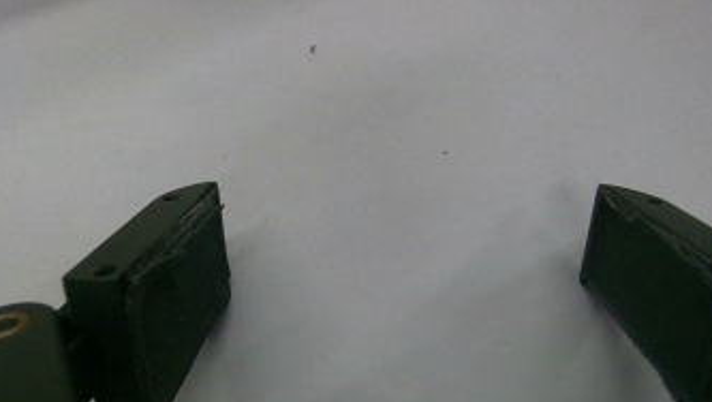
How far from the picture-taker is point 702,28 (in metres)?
0.138

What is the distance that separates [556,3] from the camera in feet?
0.471

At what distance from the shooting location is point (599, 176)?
0.373 feet

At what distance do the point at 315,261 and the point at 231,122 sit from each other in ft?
0.147

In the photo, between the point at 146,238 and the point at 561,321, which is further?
the point at 561,321

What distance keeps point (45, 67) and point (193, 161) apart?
0.182ft

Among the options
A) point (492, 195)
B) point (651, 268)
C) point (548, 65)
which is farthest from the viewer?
point (548, 65)

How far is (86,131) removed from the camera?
0.398ft

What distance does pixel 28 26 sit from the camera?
0.140 m

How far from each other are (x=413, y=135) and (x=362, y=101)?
1.7cm

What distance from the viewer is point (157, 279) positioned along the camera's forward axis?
6.5 cm

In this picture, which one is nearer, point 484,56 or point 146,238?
point 146,238

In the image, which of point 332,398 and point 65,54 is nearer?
point 332,398

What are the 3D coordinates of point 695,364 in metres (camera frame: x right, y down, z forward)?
(0.045, 0.022, 0.058)

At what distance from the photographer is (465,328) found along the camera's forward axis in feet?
0.316

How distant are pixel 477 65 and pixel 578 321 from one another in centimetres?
7.4

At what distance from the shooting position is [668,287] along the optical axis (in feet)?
0.207

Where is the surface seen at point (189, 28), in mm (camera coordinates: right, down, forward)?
(-49, -50, 139)

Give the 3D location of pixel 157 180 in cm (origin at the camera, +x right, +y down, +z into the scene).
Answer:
(-4.8, -0.5, 11.4)

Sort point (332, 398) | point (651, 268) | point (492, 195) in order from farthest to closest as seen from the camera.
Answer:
point (492, 195) → point (332, 398) → point (651, 268)

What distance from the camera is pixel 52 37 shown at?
0.453 ft

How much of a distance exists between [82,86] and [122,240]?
8.1 cm

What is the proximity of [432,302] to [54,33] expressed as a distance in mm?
132
